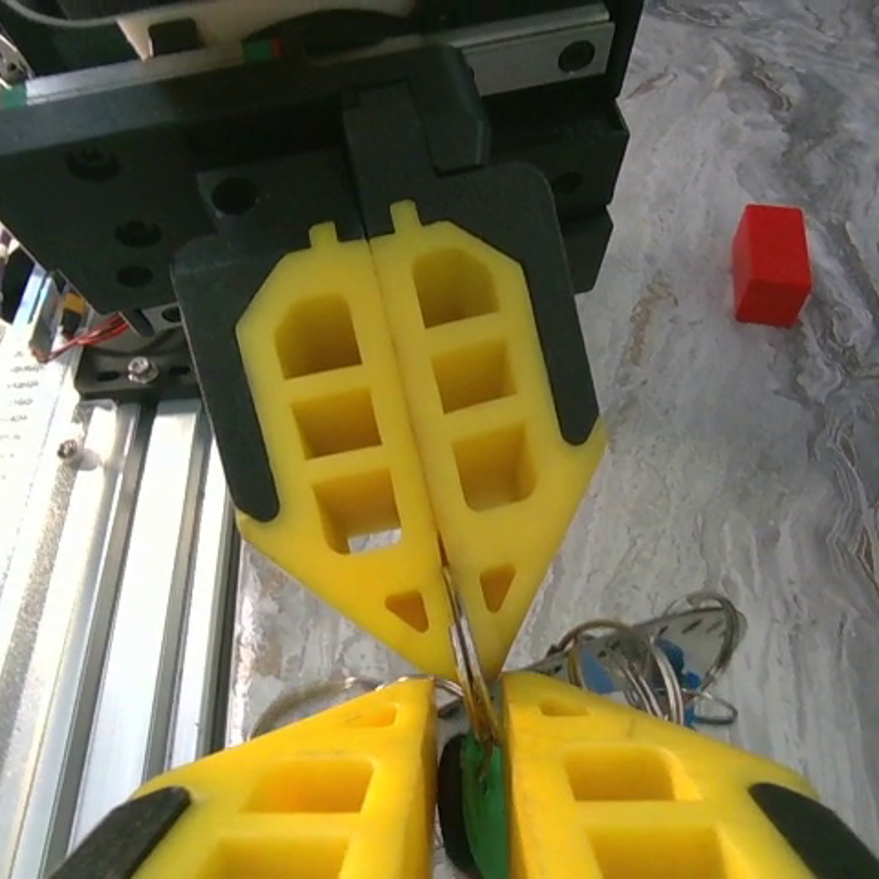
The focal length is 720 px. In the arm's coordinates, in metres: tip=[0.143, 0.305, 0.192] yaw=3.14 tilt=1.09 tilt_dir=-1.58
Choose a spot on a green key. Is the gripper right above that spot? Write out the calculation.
Green key: pixel (467, 817)
Going straight down, the gripper lands at: (470, 711)
Gap right in the picture ~ 0.000 m
Gap up in the picture ~ -0.013 m
Picture right, in the arm's axes = (cos(yaw), sin(yaw)) = (cos(3.14), sin(3.14)) = (-1.000, 0.002)
Picture up, in the arm's axes = (-sin(yaw), cos(yaw)) = (-0.002, -1.000)
Move = gap right * picture right + gap up * picture up = 0.000 * (-1.000, 0.002) + (-0.013) * (-0.002, -1.000) = (0.000, 0.013) m
Target = tip + move = (0.143, 0.305) + (0.000, 0.013) = (0.143, 0.318) m
Distance to move = sqrt(0.000**2 + 0.013**2) = 0.013 m
Lined up (within 0.02 m)? 0.013 < 0.02, so yes
